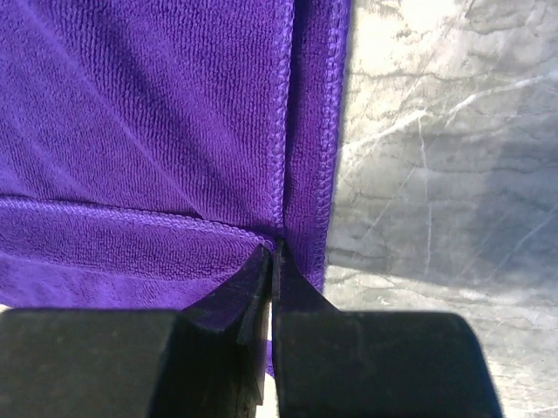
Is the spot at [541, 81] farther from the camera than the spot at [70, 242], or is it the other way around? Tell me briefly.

The spot at [70, 242], it's more distant.

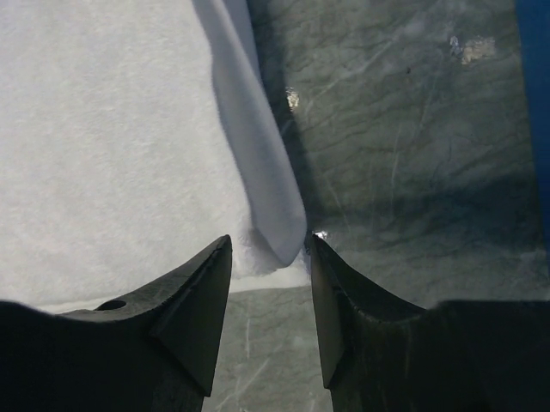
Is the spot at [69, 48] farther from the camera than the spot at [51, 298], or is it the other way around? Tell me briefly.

The spot at [51, 298], it's more distant.

